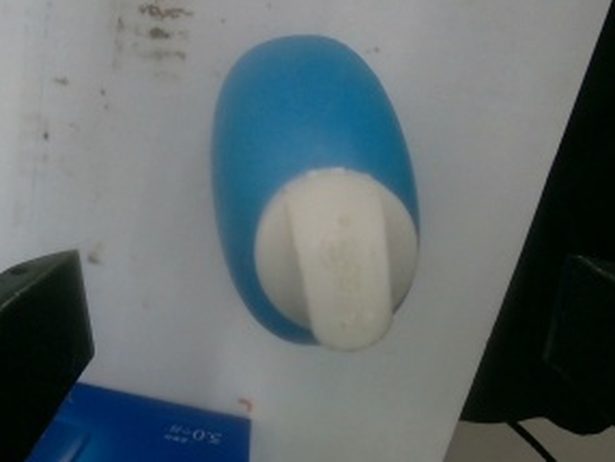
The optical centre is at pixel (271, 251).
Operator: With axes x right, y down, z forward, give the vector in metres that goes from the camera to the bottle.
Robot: (0.007, -0.026, 0.102)
